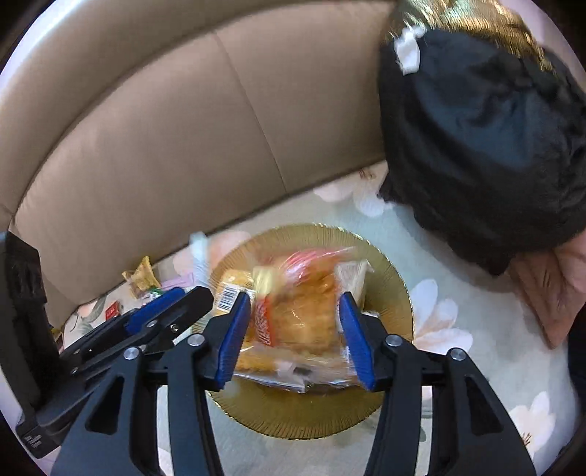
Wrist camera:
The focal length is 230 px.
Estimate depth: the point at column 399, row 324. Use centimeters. Close to 21.6 cm.
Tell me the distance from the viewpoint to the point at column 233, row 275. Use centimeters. About 26.2 cm.
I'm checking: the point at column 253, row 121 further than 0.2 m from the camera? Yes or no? Yes.
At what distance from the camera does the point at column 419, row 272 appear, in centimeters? Roughly 29.7 cm from the viewpoint.
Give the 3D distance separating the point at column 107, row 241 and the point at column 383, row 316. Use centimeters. Close to 47.2 cm.
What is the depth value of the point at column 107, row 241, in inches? Close to 12.7 in.
